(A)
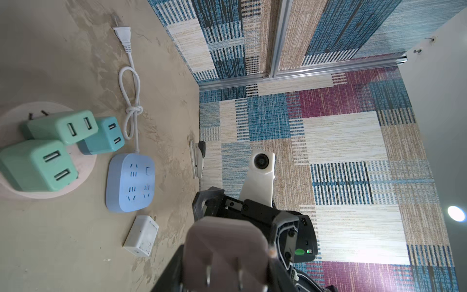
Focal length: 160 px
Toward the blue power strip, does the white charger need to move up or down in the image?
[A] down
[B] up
[B]
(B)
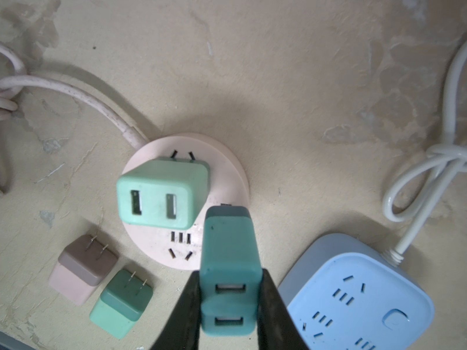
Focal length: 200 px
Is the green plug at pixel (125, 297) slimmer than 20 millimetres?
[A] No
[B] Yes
[A]
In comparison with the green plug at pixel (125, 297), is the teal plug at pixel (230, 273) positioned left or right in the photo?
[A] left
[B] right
[B]
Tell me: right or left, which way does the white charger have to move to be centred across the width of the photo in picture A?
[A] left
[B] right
[B]
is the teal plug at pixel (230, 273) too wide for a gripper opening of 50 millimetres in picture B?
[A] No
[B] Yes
[A]
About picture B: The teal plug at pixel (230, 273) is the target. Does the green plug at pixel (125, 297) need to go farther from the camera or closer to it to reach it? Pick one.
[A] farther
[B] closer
[B]
